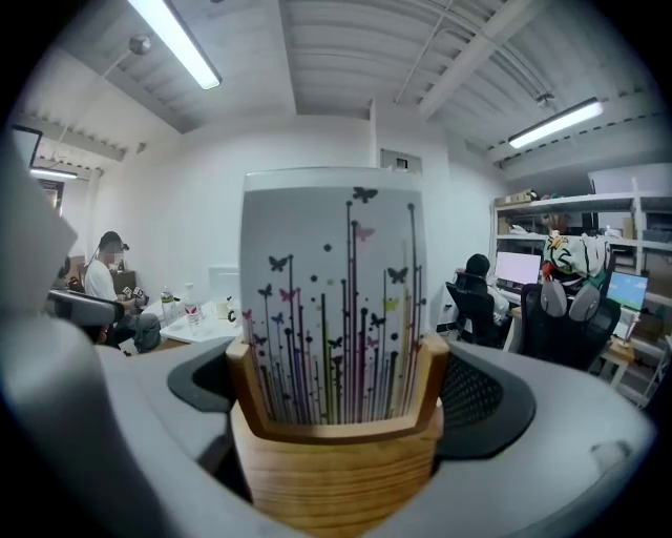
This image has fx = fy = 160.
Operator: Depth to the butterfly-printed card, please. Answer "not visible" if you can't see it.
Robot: 7.5 centimetres.
